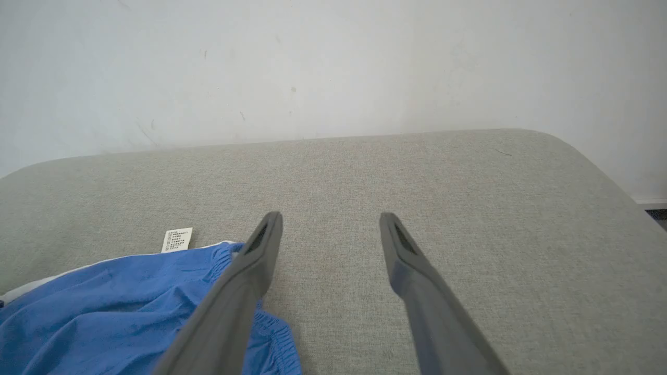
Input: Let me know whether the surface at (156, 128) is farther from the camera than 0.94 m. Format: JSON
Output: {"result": false}
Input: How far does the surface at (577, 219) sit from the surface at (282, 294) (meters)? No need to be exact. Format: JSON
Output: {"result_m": 0.29}
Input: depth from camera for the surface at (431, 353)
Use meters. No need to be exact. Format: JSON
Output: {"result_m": 0.06}
